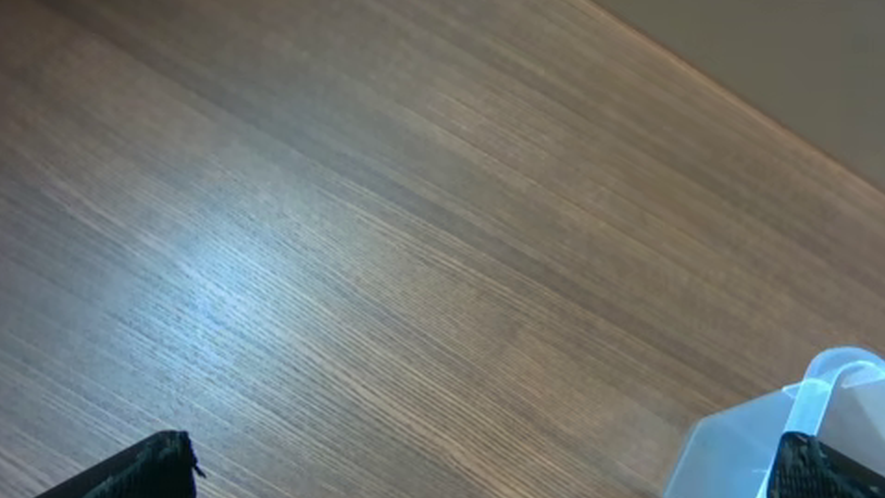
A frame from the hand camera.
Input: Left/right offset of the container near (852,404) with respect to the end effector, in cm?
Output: Looks like 18.8 centimeters right.
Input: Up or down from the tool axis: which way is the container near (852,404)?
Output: Shift down.
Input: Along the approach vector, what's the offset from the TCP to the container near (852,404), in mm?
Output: 171 millimeters from the fingertips.
